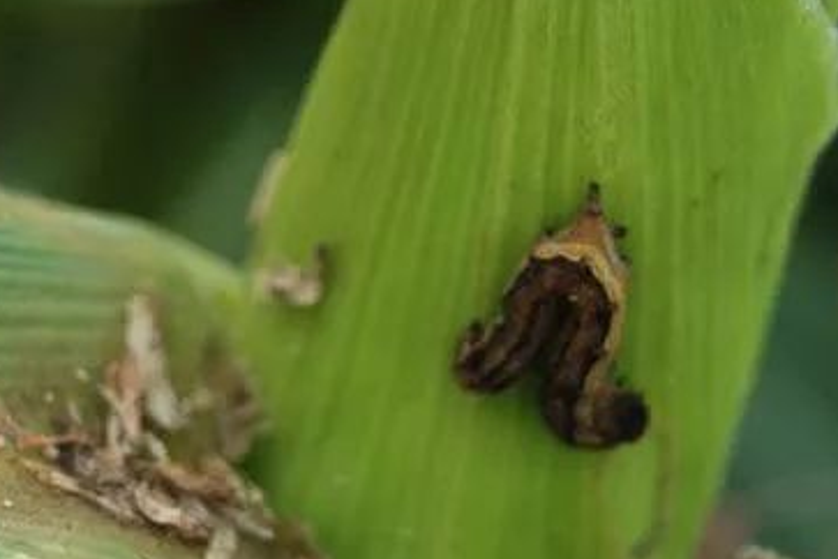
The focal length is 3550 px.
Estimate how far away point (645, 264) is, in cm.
23.7
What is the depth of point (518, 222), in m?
0.236
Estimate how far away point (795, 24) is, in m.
0.226
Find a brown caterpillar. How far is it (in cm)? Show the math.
Pixel: (564, 333)
Edge pixels: (562, 437), (592, 183)
Span in the image = √((592 − 562)² + (437 − 183)²) = 256 px
Actual span ≈ 1.7 cm
Distance from the camera = focal length × actual span / span in the image = 3550 × 1.7 / 256 = 23.6 cm
